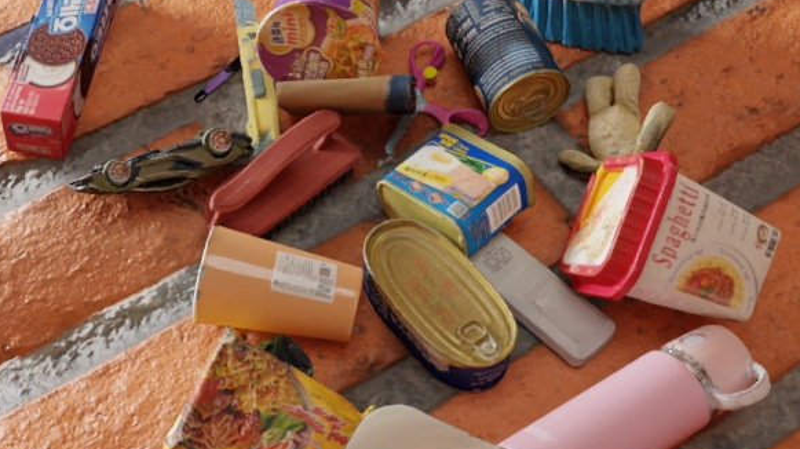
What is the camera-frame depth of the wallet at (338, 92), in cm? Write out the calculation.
Edge pixels: (277, 94), (416, 94)
Actual span parallel to the image plane: about 11.9 cm
Apparent span = 416 - 277 = 139 px
Focal length: about 1260 px
Depth = focal length * actual span / apparent span = 1260 * 11.9 / 139 = 107.9 cm
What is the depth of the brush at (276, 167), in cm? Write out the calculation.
Edge pixels: (207, 219), (340, 120)
Actual span parallel to the image plane: about 13.7 cm
Apparent span = sqrt((340 - 207)^2 + (219 - 120)^2) = 166 px
Depth = focal length * actual span / apparent span = 1260 * 13.7 / 166 = 104.0 cm
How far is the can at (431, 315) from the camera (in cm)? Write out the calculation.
Edge pixels: (371, 230), (503, 375)
Actual span parallel to the image plane: about 15.2 cm
Apparent span = sqrt((503 - 371)^2 + (375 - 230)^2) = 196 px
Depth = focal length * actual span / apparent span = 1260 * 15.2 / 196 = 97.7 cm
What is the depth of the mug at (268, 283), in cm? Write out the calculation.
Edge pixels: (198, 275), (357, 307)
Actual span parallel to the image plane: about 12.6 cm
Apparent span = sqrt((357 - 198)^2 + (307 - 275)^2) = 162 px
Depth = focal length * actual span / apparent span = 1260 * 12.6 / 162 = 98.0 cm
